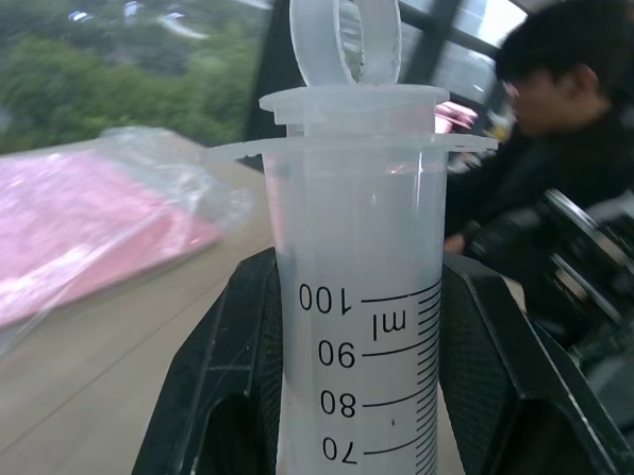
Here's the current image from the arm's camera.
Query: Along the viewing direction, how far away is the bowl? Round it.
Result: This image doesn't seem to have a bowl in it.
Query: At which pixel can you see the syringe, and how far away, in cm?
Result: (362, 301), 8 centimetres
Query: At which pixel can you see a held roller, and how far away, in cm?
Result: I don't see the held roller anywhere in the frame.
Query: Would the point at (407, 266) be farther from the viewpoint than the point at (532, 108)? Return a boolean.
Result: False
